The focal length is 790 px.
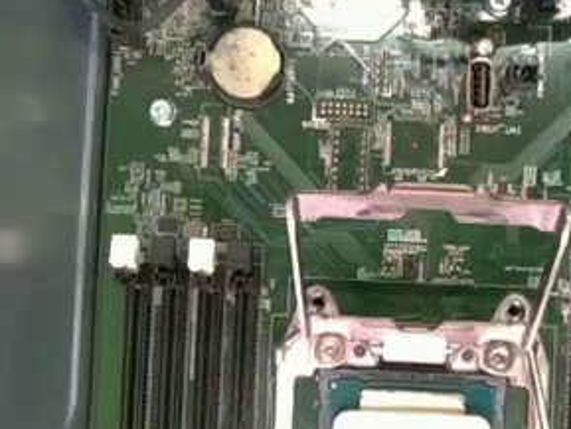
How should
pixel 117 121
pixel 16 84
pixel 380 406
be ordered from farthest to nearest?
1. pixel 117 121
2. pixel 380 406
3. pixel 16 84

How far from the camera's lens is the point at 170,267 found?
0.212 m

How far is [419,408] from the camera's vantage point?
8.29 inches

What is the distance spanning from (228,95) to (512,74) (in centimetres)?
8.0

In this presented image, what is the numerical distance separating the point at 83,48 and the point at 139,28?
1.7 cm

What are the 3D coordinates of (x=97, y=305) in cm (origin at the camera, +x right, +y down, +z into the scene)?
(-5.2, 2.6, 22.9)

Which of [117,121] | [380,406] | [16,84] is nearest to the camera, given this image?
[16,84]

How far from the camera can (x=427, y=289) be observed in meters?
0.219

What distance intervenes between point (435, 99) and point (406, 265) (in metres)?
0.048

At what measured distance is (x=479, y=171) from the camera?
0.720 feet

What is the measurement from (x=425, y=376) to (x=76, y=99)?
0.397 ft

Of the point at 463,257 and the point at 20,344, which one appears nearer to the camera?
the point at 20,344

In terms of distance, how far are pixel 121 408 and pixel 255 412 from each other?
1.46 inches

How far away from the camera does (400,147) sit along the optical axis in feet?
0.729

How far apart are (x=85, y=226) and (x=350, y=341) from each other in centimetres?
8.0

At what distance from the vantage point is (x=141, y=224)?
23.0 cm

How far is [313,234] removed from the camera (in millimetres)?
224

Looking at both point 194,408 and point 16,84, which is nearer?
point 16,84

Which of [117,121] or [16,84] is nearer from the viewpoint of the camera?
[16,84]

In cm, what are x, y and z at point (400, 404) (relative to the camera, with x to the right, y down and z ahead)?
(3.1, 5.2, 21.2)

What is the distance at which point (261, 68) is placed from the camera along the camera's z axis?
0.222 metres

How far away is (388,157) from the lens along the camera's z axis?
0.730 feet

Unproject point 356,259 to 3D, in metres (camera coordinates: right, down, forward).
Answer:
(0.020, 0.013, 0.222)
